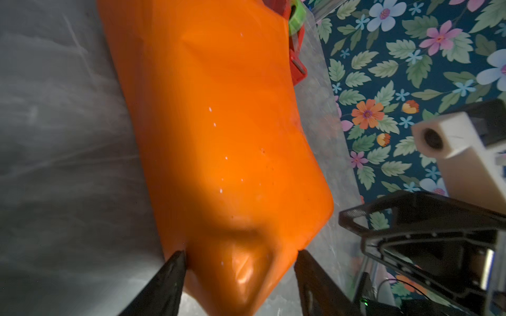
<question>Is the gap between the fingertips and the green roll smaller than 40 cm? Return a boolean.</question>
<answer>True</answer>
